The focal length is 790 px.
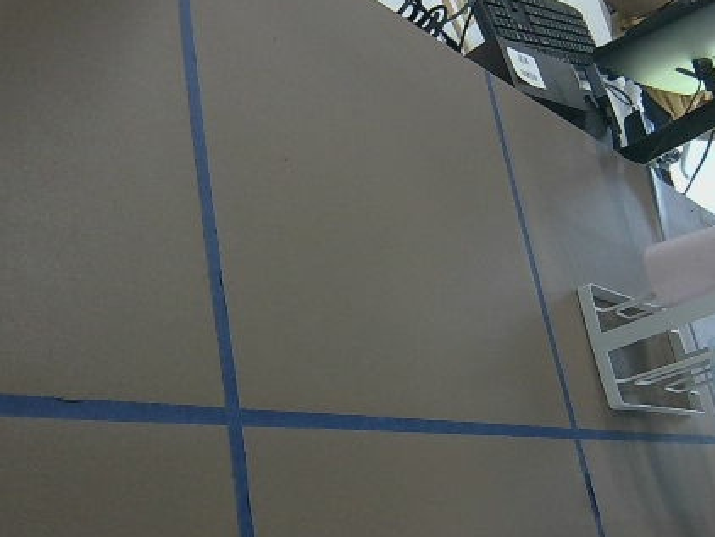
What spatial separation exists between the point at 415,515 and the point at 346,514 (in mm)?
66

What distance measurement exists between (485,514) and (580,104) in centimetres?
77.1

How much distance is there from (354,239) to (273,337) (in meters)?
0.125

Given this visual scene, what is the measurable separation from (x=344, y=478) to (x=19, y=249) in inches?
8.95

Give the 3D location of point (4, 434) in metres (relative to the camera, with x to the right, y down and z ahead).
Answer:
(-0.151, 0.071, 0.334)

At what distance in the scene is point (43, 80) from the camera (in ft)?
1.385

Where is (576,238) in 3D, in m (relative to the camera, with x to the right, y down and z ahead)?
(0.244, -0.034, 0.881)

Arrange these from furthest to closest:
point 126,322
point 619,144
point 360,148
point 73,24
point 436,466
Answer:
point 619,144, point 360,148, point 436,466, point 73,24, point 126,322

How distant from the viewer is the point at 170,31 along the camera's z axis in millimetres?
510

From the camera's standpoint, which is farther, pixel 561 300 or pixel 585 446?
pixel 561 300

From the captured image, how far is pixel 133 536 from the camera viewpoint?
14.10 inches

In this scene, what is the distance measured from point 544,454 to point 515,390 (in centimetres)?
5.9

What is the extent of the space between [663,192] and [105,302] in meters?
0.991

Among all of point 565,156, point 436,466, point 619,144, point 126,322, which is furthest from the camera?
point 619,144

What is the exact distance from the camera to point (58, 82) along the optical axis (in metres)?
0.429

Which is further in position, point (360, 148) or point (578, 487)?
point (578, 487)

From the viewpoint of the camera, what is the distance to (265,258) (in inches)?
19.51

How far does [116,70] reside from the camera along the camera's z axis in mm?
463

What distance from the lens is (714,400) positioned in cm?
101.6

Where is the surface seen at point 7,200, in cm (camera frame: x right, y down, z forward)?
(-16.8, -3.2, 37.9)

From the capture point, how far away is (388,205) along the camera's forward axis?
2.045 ft

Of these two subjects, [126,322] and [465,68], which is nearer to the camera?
[126,322]

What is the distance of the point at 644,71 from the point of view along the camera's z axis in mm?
1153
